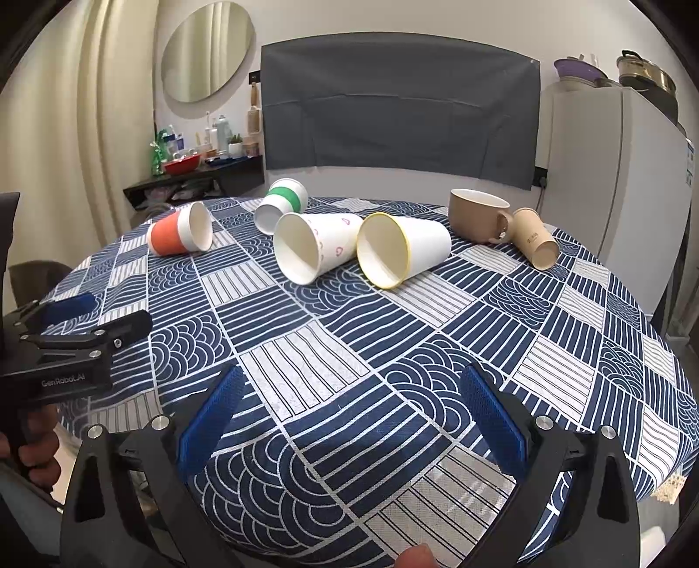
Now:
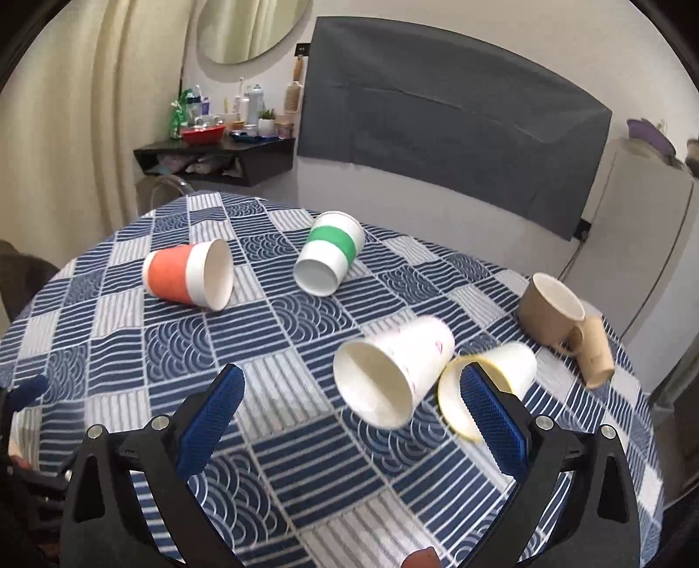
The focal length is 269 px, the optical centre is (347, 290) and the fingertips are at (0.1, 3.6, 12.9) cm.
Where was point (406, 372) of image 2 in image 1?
[316, 234]
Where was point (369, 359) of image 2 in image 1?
[290, 232]
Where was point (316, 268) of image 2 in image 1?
[269, 212]
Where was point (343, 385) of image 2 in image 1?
[281, 263]
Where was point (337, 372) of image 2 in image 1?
[277, 257]
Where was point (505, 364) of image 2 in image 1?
[404, 222]
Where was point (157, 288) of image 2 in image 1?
[157, 244]
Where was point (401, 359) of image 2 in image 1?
[314, 225]
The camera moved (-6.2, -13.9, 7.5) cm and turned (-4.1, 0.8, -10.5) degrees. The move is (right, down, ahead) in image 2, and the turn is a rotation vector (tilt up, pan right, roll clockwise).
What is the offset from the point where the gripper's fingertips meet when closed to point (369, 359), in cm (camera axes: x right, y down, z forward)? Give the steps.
In image 1: (290, 232)
Lens distortion: small
With the camera's turn undone = (290, 232) rotated by (4.1, -0.8, 10.5) degrees = (299, 201)
Disparity in y = 201 − 359 = -158 px
Pixels from centre = 201 − 290 = -89 px
Depth = (focal length × move down − pixels from centre × move ahead) / disparity = (269 × (-13.9) − (-89) × 7.5) / (-158) = (-3739.1 − (-667.5)) / (-158) = -3071.6 / (-158) = 19.4 cm
Right of the camera ≈ 1.7 cm
Down from the camera ≈ 5.1 cm
Offset = (right, down, depth) − fingertips = (1.7, 5.1, 19.4) − (0.1, 3.6, 12.9) = (1.6, 1.5, 6.5) cm
Between the fingers? no
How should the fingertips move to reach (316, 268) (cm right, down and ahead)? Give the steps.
In image 1: (269, 212)
Lens distortion: too large to triangulate
Depth ≈ 28.7 cm
Right of the camera = (x − centre x) × depth / focal length = (316 − 347) × 28.7 / 269 = -3.3 cm
Down from the camera = (y − centre y) × depth / focal length = (268 − 290) × 28.7 / 269 = -2.3 cm
Offset = (right, down, depth) − fingertips = (-3.3, -2.3, 28.7) − (0.1, 3.6, 12.9) = (-3.4, -5.9, 15.8) cm
Between the fingers? no
